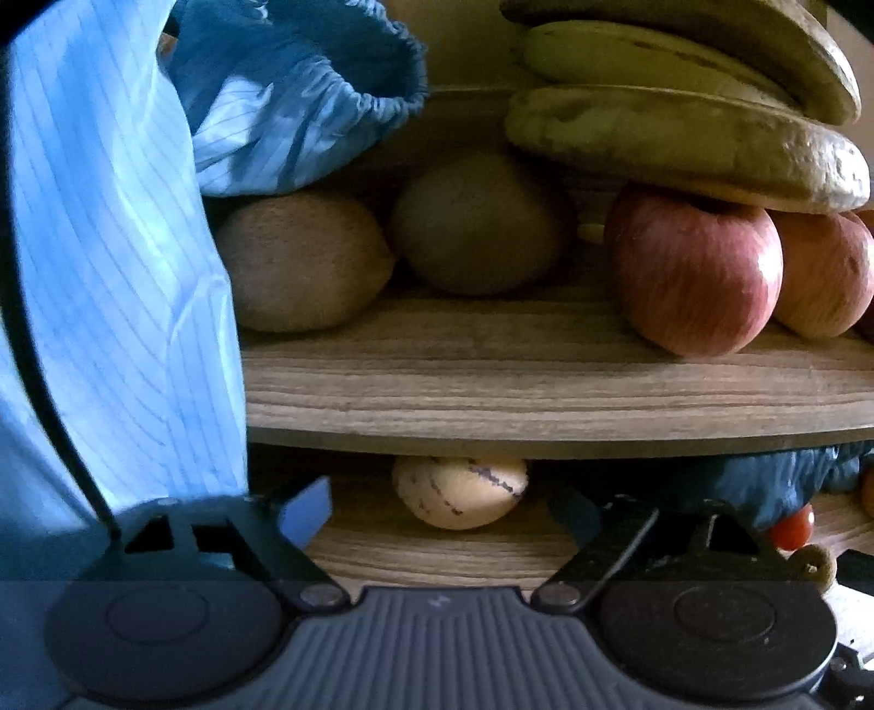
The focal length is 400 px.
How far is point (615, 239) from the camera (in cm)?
10.4
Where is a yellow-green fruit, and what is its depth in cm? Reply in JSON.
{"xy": [574, 50], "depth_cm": 8.7}
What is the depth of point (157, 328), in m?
0.078
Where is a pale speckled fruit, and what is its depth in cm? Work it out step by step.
Position in the image: (453, 494)
Endpoints: (396, 491), (521, 496)
Apparent size = √((521 − 396)² + (496 − 491)²) = 125 px
Real size ≈ 4.5 cm
Distance from the camera = focal length × real size ÷ apparent size = 400 × 4.5 ÷ 125 = 14.4 cm
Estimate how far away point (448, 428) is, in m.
0.115
